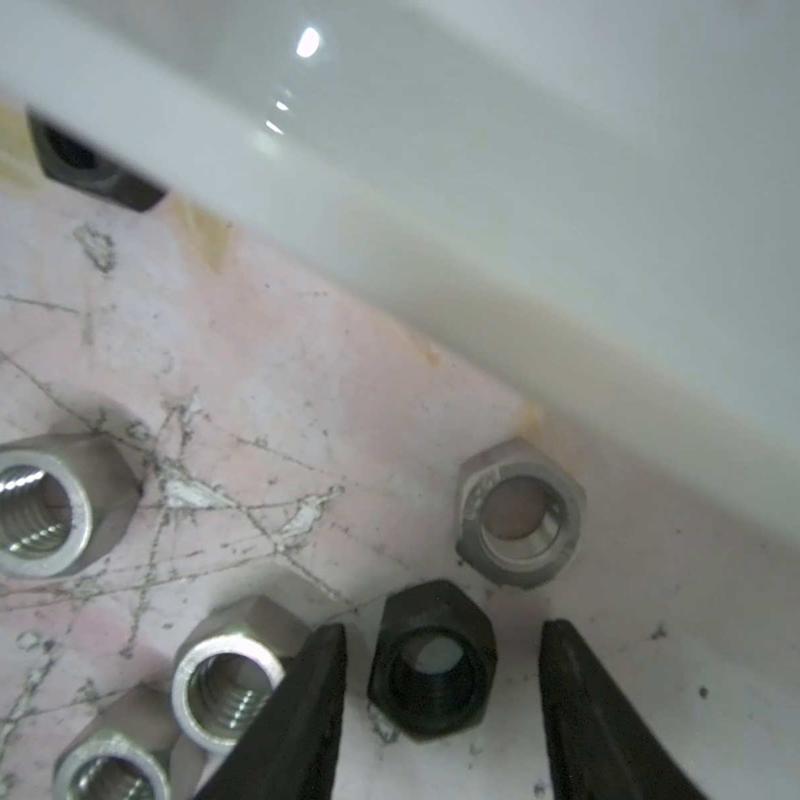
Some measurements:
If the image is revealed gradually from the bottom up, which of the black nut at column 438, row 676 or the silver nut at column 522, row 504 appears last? the silver nut
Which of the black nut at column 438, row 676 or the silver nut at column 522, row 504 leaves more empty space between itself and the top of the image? the black nut
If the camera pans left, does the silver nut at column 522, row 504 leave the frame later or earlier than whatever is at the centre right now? earlier
